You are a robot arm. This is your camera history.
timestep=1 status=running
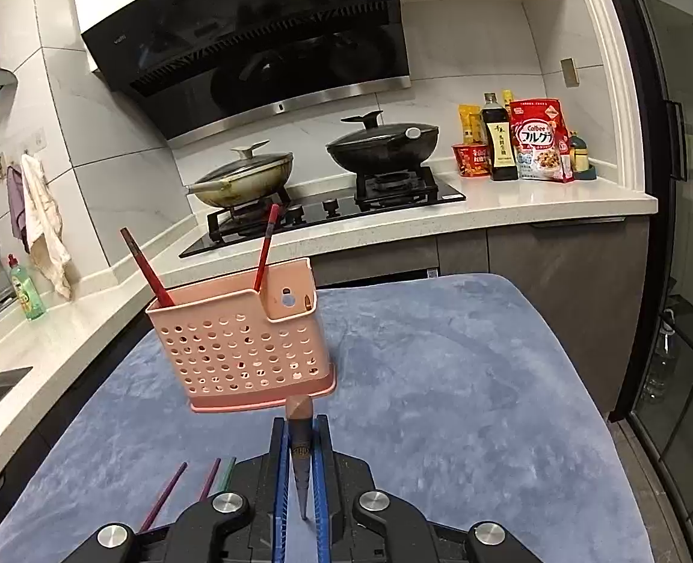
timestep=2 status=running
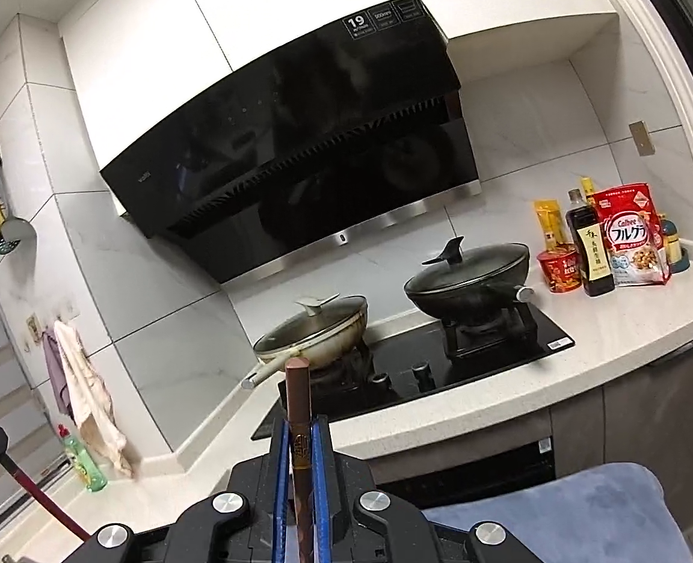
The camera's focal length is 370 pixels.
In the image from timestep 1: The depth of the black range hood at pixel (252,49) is 975 mm.
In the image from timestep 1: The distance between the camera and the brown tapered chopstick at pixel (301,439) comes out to 109 mm.
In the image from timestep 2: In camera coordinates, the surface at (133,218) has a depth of 897 mm.
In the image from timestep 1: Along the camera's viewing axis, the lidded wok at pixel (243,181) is 959 mm out.
